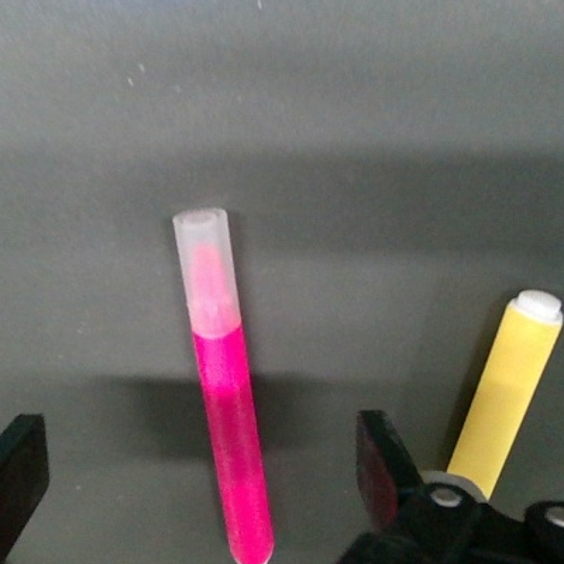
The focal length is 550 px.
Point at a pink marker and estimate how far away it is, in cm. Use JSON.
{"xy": [200, 230], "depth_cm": 15.7}
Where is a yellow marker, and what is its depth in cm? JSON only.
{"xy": [533, 317], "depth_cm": 16.1}
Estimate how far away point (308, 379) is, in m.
0.18
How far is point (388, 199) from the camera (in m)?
0.16
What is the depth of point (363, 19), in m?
0.14
